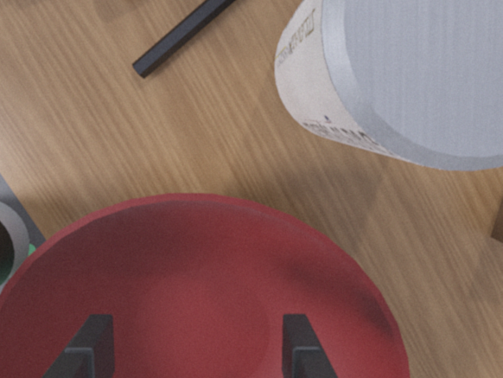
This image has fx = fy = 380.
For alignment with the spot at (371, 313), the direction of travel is right.
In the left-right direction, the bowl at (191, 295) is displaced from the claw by 0.9cm left.
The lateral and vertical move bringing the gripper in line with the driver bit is 0.5cm left and 12.9cm up.
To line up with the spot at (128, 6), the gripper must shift left.
